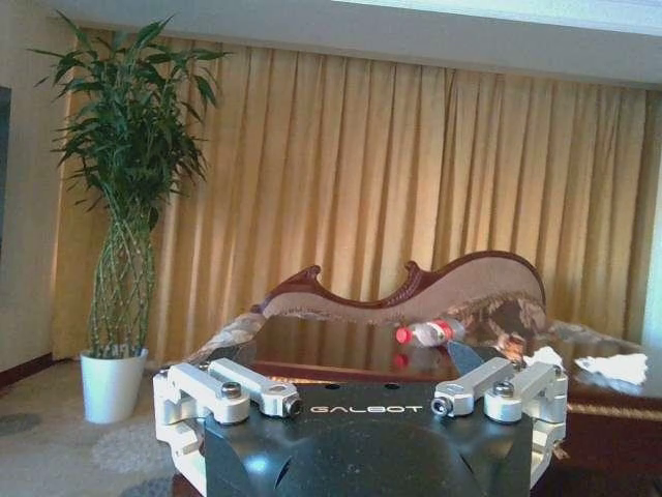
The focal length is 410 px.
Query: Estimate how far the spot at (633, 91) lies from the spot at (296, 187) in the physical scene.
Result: 2562 mm
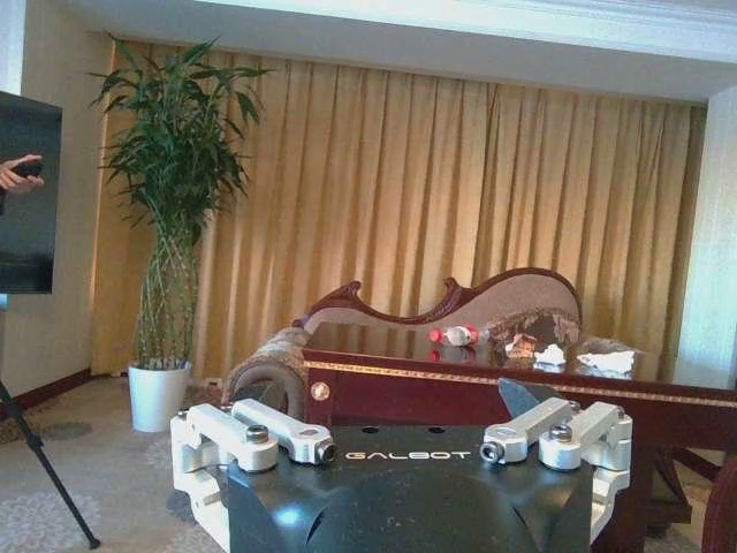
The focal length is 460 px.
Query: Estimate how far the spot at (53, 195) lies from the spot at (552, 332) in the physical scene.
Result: 2667 mm
